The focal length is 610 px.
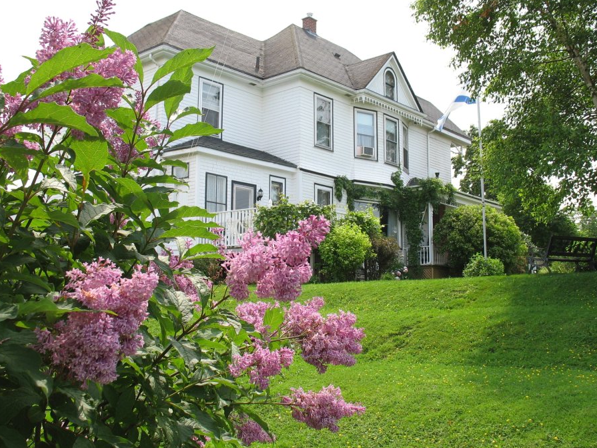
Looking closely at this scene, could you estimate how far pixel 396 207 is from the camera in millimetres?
24723

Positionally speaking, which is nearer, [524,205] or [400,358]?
[400,358]

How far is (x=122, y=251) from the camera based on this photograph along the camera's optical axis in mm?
2020

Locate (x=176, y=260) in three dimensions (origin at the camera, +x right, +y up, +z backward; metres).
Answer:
(-0.50, -0.15, -2.51)

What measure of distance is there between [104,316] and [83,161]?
583 mm

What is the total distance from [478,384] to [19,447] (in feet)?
24.9

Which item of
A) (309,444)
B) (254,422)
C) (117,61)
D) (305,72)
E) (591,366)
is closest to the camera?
(117,61)

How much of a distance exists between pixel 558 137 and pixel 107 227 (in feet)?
40.9

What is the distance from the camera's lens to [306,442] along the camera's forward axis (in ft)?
23.1

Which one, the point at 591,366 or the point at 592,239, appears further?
the point at 592,239

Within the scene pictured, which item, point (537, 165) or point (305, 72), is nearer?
point (537, 165)

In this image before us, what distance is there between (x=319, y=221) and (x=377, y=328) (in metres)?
9.35

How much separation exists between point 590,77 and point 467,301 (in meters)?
6.31

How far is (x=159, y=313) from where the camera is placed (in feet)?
6.78

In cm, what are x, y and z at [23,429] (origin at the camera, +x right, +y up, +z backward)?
(-82, -61, -182)

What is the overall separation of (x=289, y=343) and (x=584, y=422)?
5.18 metres

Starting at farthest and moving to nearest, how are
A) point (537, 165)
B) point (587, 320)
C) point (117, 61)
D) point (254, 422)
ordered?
1. point (537, 165)
2. point (587, 320)
3. point (254, 422)
4. point (117, 61)

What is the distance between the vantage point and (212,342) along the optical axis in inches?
91.9

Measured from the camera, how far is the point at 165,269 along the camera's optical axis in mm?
1921

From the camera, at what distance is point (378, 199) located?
24.2 m

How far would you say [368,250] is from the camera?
62.7ft

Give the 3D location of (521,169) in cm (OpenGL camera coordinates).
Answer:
(517, 127, -1396)

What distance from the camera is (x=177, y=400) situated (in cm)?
236
